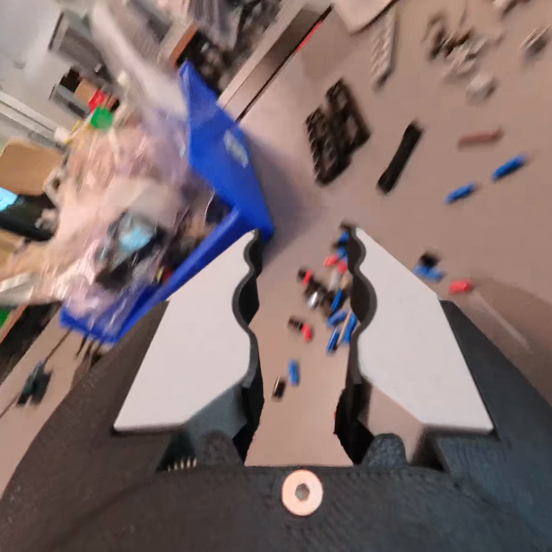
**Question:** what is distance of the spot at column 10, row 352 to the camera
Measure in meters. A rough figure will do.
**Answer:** Approximately 2.60 meters

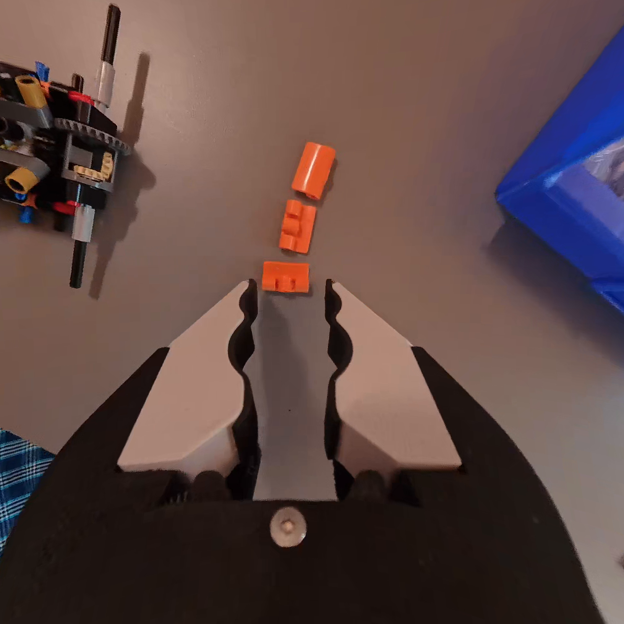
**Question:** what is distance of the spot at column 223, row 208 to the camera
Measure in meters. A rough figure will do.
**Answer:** Approximately 0.16 meters

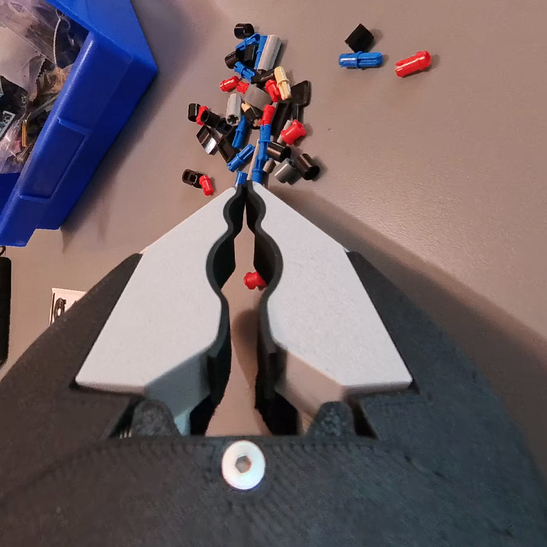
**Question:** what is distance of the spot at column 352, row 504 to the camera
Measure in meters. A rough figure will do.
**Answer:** Approximately 0.05 meters

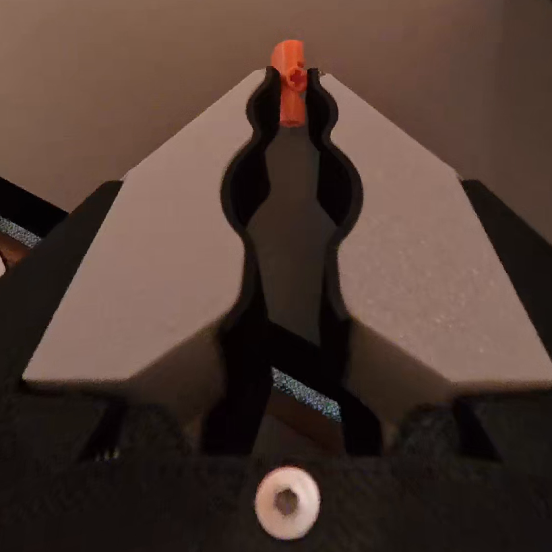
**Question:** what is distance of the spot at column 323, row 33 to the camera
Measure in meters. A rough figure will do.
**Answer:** Approximately 0.16 meters

